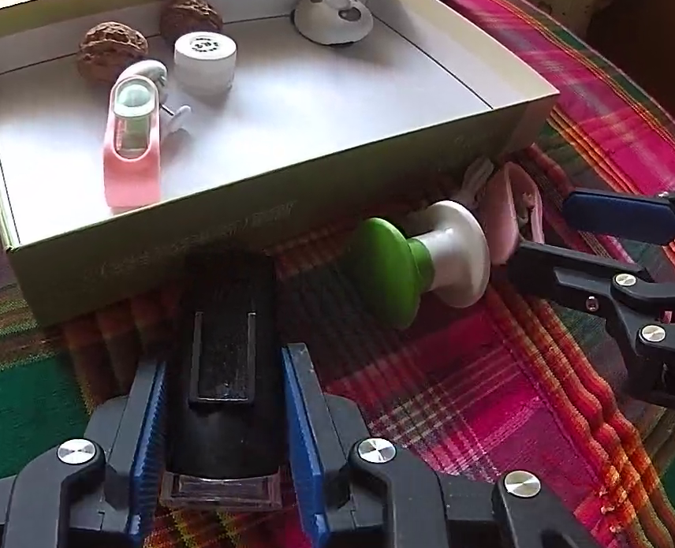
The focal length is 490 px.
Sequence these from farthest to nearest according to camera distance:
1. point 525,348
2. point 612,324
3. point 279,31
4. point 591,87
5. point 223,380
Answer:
1. point 591,87
2. point 279,31
3. point 525,348
4. point 612,324
5. point 223,380

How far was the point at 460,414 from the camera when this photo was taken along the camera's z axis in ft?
0.462

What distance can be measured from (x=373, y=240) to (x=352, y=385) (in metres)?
0.041

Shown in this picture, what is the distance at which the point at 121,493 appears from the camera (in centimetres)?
6.8

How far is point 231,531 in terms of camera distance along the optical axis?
105 millimetres

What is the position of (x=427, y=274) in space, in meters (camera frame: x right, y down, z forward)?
(0.026, 0.000, 0.137)

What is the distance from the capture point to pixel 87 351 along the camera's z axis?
0.391ft

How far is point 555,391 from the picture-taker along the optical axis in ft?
0.506

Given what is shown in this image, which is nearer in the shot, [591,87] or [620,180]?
[620,180]

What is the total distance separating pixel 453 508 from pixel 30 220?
0.144m

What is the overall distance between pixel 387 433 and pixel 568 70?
1.082 ft

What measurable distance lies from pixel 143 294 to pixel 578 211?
0.591 ft

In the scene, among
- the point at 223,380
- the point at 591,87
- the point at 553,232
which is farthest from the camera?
the point at 591,87

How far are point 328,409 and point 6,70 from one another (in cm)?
20.6

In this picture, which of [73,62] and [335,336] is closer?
[335,336]

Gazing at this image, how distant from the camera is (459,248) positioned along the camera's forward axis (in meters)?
0.141

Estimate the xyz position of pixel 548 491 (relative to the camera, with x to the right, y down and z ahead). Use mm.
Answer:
(39, 38, 75)

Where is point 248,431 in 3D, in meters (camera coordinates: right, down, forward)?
(-0.018, 0.035, 0.102)

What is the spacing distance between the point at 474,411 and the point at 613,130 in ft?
0.833

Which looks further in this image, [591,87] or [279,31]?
[591,87]

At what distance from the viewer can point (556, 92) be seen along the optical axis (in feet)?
0.686

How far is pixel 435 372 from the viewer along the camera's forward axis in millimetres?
147

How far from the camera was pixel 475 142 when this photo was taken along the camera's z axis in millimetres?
187
